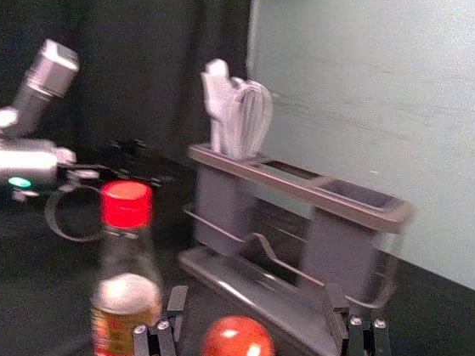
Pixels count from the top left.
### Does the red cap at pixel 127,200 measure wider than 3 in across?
No

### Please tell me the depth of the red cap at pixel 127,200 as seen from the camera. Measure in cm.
21.1 cm

